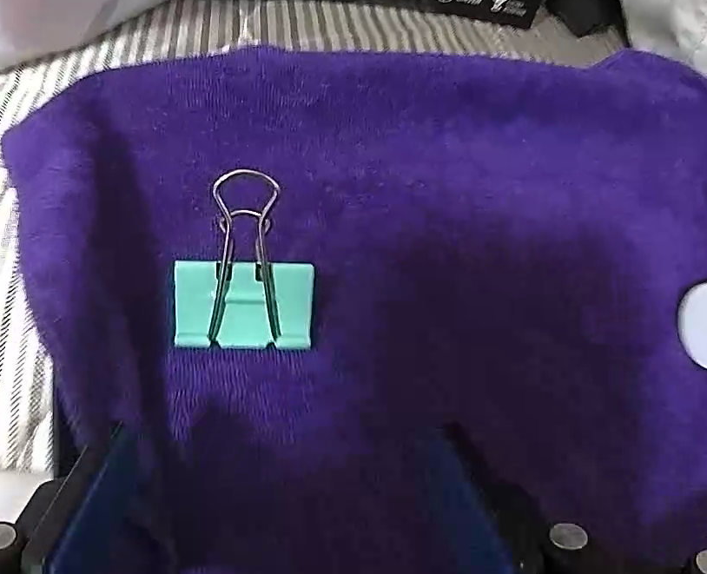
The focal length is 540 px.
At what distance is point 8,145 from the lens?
0.154 metres

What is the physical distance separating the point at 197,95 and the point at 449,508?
16.1cm

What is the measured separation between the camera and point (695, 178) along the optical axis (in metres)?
0.252

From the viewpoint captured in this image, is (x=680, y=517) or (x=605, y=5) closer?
(x=680, y=517)

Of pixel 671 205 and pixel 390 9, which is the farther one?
pixel 390 9

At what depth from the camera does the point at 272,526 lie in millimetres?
138

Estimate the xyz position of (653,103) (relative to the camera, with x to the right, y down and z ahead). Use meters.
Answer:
(0.165, -0.097, 0.243)

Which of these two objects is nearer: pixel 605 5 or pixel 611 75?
pixel 611 75

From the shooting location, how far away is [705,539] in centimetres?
14.6

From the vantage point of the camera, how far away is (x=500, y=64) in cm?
21.4

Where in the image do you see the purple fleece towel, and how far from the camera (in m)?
(447, 177), 0.215 m

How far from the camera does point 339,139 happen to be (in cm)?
20.6

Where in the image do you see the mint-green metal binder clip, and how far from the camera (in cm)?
(243,303), 15.5 cm

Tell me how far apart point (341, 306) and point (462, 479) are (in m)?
0.092

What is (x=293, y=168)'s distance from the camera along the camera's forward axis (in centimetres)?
19.9

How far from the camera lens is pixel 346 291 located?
179 mm

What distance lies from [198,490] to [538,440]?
10.9cm

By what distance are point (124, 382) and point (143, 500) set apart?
1.30 inches

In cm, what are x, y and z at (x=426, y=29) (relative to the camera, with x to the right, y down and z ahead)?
(4.6, -14.8, 28.3)
